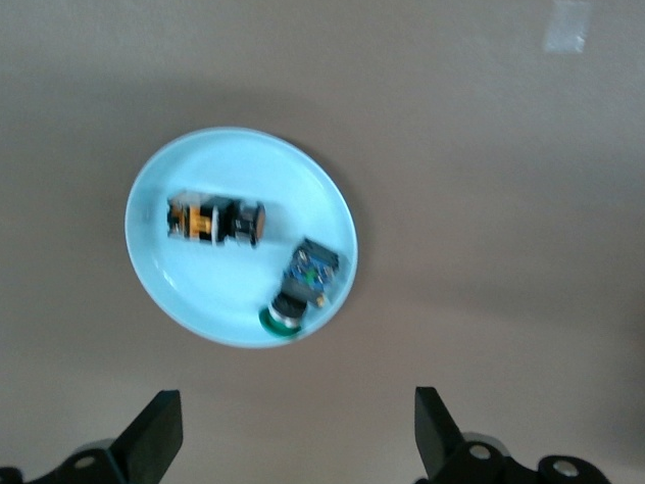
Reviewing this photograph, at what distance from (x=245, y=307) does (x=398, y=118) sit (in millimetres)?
203

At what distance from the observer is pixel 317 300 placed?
0.32 metres

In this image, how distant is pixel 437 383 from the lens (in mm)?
370

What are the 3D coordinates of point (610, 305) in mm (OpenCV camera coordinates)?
(242, 54, 327)

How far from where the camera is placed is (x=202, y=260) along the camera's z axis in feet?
1.11

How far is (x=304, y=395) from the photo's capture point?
38.8 cm

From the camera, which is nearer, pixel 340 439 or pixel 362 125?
pixel 362 125

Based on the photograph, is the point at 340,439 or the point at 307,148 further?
the point at 340,439

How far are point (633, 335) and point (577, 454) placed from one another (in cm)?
14.4

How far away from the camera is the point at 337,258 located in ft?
1.04

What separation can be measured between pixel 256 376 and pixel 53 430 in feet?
0.83

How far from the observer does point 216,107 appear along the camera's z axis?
29.4cm

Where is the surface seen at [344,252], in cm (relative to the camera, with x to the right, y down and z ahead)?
(1.8, 0.9, 32.0)

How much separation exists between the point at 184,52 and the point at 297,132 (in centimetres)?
9.7

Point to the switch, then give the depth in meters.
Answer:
(215, 221), 0.283 meters

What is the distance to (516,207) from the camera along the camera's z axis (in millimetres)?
303

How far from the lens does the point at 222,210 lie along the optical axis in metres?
0.28

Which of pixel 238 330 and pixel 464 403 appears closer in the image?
pixel 238 330
